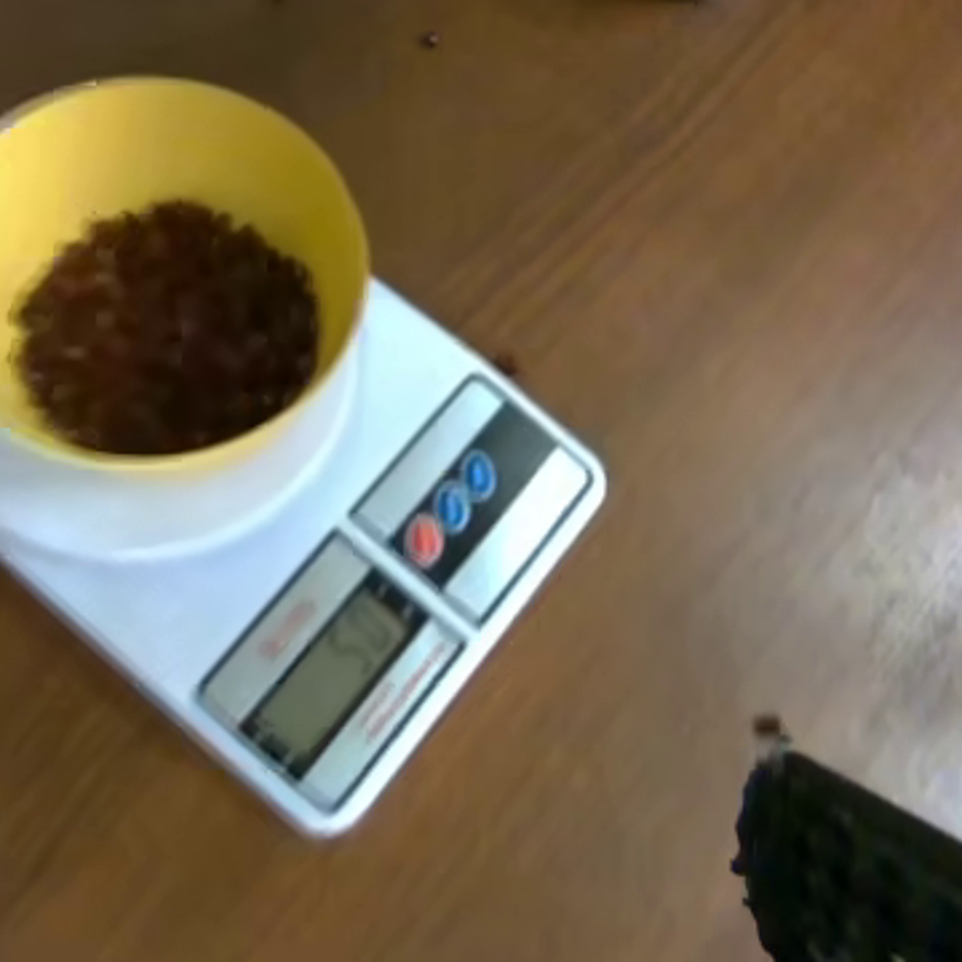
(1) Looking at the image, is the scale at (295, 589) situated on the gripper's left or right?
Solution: Confirmed: left.
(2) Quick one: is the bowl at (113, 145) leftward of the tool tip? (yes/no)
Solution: Yes
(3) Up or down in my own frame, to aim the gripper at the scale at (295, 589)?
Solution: Move down.
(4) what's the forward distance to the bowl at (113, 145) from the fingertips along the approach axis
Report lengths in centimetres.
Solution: About 21.2 cm along the axis.
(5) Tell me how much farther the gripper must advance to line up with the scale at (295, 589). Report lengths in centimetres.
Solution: About 15.8 cm, forward only.
